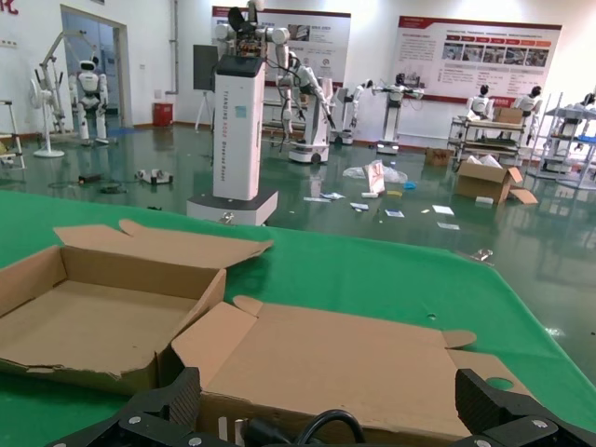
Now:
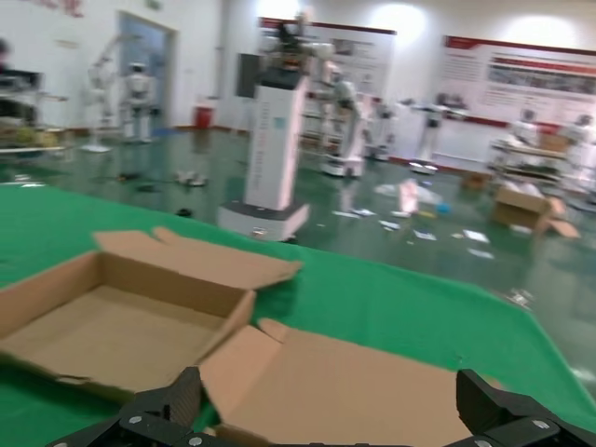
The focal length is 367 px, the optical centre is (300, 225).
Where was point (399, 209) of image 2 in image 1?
[368, 190]
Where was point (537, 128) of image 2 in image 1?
[493, 101]
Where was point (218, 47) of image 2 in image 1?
[171, 39]
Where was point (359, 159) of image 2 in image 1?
[325, 144]
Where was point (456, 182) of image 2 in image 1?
[420, 160]
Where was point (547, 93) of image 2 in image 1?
[499, 67]
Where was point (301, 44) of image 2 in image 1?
[255, 30]
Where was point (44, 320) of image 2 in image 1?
[7, 320]
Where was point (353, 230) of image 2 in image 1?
[324, 214]
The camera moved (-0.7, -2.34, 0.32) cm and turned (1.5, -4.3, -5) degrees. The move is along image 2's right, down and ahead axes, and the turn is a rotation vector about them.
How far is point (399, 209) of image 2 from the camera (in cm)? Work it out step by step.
In image 1: (368, 190)
Lens distortion: small
With the camera's turn undone = (368, 190) rotated by (-1.5, 4.3, 5) degrees = (399, 207)
Parallax in y = 207 − 209 = -2 px, too small to triangulate
Depth ≈ 434.7 cm
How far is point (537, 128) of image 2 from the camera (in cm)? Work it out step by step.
In image 1: (493, 101)
Lens distortion: small
With the camera's turn undone = (493, 101) rotated by (-1.5, 4.3, 5) degrees = (538, 125)
Parallax in y = 125 − 128 = -3 px, too small to triangulate
Depth ≈ 591.2 cm
